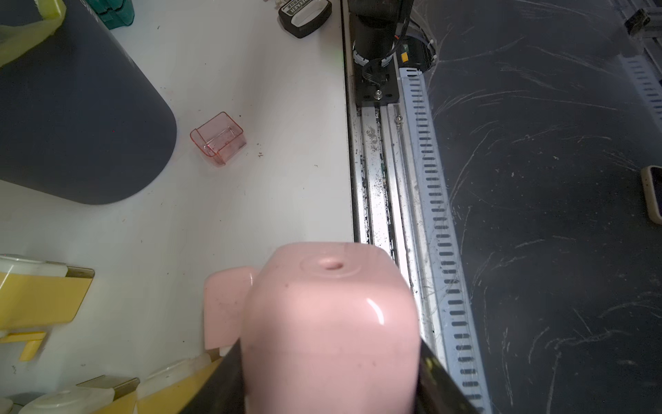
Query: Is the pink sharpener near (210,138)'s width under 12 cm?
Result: Yes.
